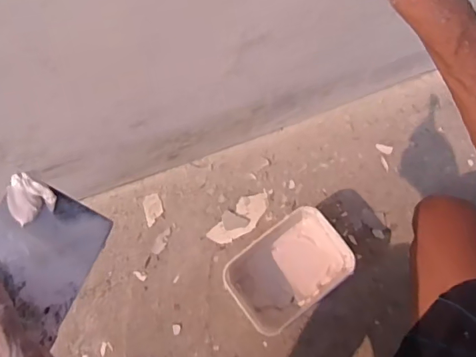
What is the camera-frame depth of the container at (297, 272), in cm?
79.3
